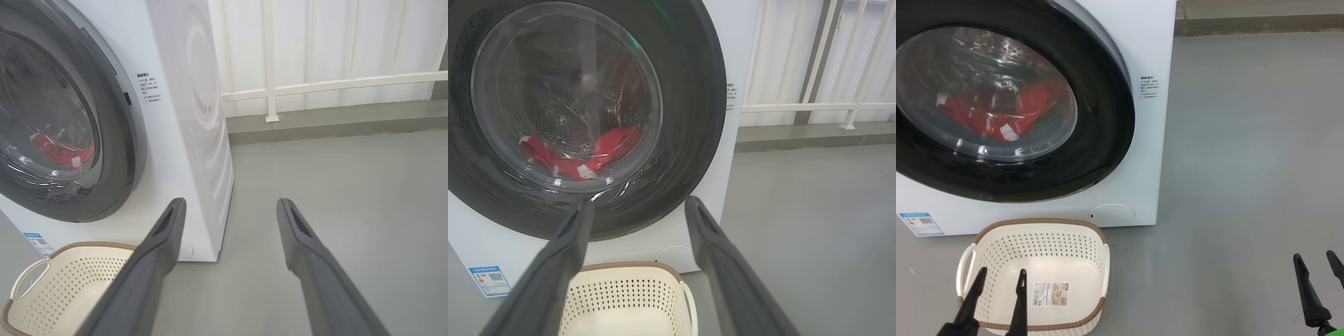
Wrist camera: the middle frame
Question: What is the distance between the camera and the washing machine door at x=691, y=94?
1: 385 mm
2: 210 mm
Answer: 1: 385 mm

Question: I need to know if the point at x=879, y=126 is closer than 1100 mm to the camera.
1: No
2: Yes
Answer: 1: No

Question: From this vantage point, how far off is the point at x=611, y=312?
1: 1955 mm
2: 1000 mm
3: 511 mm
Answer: 3: 511 mm

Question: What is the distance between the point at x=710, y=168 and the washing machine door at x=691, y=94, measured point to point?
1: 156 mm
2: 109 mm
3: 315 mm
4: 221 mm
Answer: 1: 156 mm

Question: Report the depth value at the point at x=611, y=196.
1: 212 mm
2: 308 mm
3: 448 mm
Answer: 3: 448 mm

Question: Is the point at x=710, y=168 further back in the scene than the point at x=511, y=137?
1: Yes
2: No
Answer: 1: Yes

